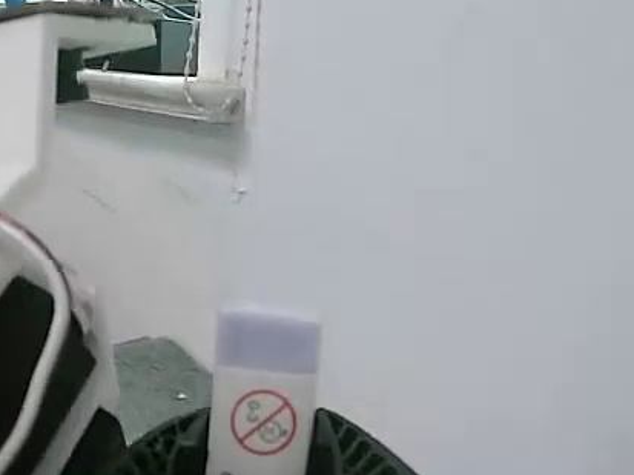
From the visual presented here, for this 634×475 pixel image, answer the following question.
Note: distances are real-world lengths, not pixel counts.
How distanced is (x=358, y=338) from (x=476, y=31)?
0.243m

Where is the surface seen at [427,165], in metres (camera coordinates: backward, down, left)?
(-0.491, -0.050, -0.077)

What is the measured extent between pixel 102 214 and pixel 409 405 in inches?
17.24

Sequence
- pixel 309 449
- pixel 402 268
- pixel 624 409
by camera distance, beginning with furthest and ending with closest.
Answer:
1. pixel 402 268
2. pixel 624 409
3. pixel 309 449

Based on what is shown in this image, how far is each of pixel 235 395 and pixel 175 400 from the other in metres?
0.511

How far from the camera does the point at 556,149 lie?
1.411ft

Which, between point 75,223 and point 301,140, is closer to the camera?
point 301,140

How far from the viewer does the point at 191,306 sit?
693mm

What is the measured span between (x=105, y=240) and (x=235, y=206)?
0.761 ft

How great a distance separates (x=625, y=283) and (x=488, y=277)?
0.088 meters

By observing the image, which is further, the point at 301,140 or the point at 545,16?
the point at 301,140

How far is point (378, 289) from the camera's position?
53.2cm

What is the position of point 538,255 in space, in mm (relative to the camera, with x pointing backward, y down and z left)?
(-444, 12, -141)

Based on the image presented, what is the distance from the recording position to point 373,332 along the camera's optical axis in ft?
1.770

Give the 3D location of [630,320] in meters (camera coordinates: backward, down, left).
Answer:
(-0.409, 0.049, -0.184)

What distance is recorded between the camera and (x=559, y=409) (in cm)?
44.2

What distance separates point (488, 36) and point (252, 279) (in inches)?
11.57

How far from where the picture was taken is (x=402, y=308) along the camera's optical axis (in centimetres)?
51.9

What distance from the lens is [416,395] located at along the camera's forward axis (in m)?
0.516

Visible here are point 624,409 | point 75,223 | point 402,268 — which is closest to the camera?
point 624,409

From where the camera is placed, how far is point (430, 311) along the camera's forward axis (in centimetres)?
50.3

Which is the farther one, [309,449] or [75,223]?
[75,223]

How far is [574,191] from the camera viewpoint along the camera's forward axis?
1.394 feet
